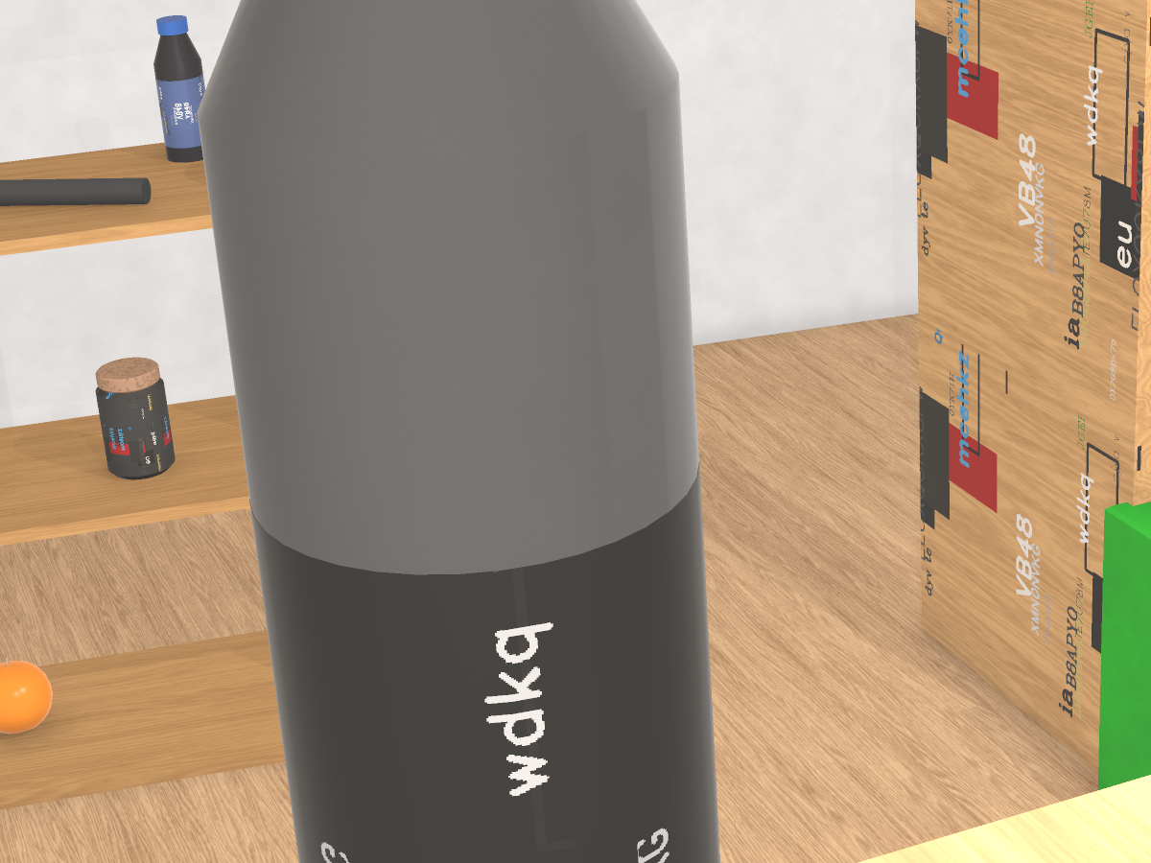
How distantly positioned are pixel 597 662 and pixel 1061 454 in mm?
1832

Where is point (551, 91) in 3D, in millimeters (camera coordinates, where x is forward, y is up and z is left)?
(391, 57, 4)

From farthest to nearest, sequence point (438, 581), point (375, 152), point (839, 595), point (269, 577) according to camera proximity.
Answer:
point (839, 595), point (269, 577), point (438, 581), point (375, 152)

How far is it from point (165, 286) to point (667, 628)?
2828mm

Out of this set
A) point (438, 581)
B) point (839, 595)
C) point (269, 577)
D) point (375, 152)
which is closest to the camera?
point (375, 152)

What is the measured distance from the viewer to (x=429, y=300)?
396mm

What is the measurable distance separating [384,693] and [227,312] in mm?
76

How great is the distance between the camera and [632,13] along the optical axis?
0.412 meters

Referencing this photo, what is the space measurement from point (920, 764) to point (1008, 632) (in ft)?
0.570

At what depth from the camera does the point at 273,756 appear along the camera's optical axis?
2.393 metres

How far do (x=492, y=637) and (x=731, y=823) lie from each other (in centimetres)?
185.3

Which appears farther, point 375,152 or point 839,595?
point 839,595

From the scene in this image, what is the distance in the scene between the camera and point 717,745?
2368mm

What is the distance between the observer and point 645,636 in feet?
1.430

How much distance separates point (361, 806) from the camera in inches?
17.48

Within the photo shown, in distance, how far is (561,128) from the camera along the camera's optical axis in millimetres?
391

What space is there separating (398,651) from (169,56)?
6.392 ft

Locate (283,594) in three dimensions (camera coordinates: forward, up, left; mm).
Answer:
(439, -31, 55)

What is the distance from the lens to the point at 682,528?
440mm

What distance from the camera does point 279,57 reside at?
39.6 cm

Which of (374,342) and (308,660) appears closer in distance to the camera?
(374,342)

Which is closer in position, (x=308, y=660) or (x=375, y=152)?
(x=375, y=152)

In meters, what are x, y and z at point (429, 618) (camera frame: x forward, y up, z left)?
(0.420, -0.034, 0.026)
